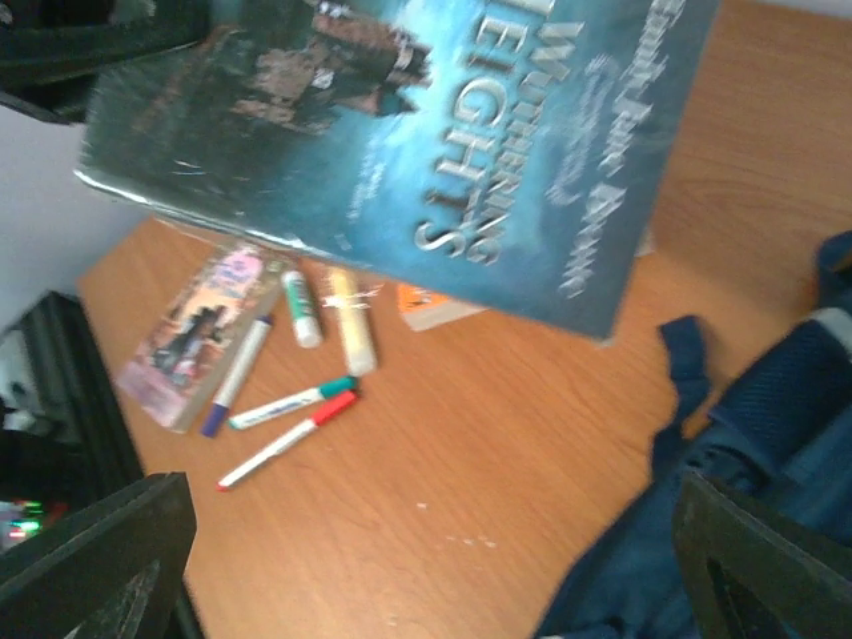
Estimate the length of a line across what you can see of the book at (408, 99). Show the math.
Real size ≈ 17.9 cm
Endpoints: (205, 42), (663, 171)
Size in the image = √((663 - 205)² + (171 - 42)²) = 476 px
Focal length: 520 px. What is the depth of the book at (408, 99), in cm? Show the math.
Distance from the camera = focal length × real size / size in the image = 520 × 17.9 / 476 = 19.6 cm
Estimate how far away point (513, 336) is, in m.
0.406
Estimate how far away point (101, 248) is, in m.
0.721
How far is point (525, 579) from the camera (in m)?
0.324
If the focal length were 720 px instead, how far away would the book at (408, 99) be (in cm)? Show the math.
Distance from the camera = focal length × real size / size in the image = 720 × 17.9 / 476 = 27.1 cm
